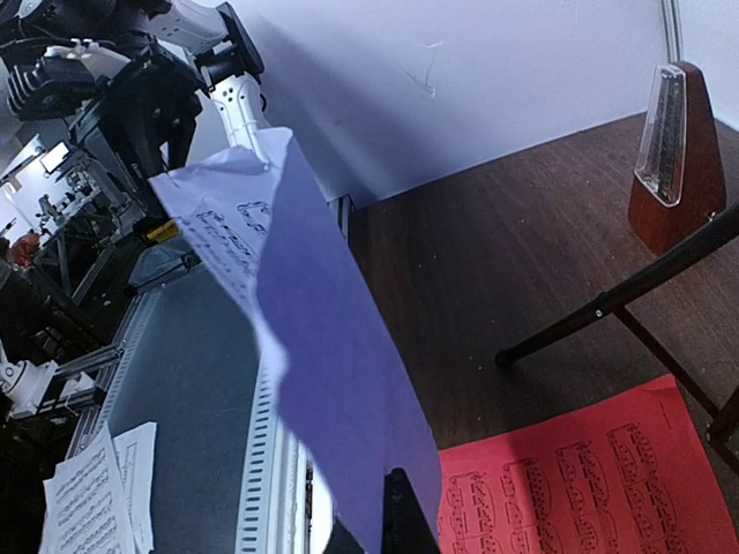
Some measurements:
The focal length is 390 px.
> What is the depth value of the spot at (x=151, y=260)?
80.5 centimeters.
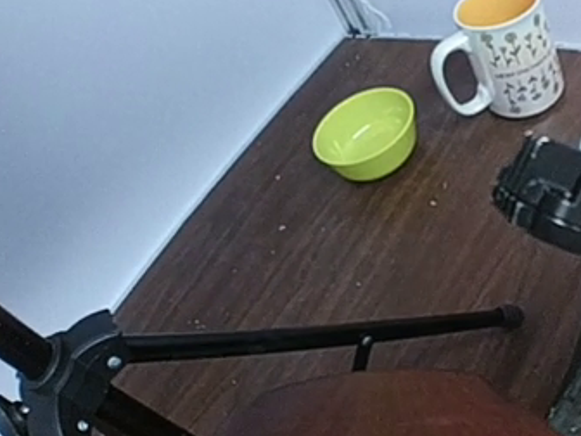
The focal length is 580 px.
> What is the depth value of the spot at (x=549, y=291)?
42.3 centimeters.
